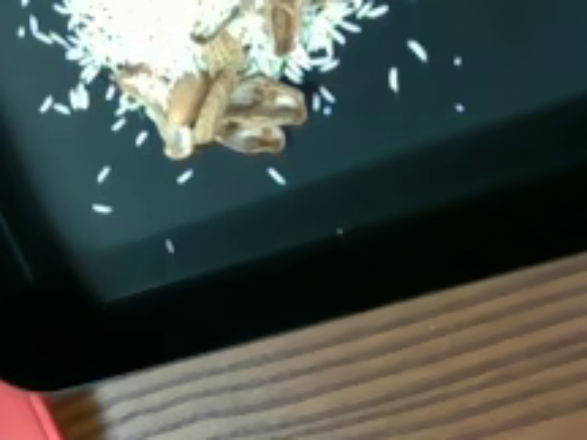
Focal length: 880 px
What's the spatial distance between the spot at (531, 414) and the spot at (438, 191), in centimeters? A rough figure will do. I get 8 centimeters.
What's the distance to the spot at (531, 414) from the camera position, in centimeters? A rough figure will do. Approximately 32 centimeters.
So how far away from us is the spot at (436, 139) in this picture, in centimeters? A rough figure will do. 28 centimeters.
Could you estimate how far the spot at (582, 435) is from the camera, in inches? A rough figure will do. Estimated at 12 inches.
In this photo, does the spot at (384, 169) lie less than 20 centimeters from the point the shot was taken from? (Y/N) N.
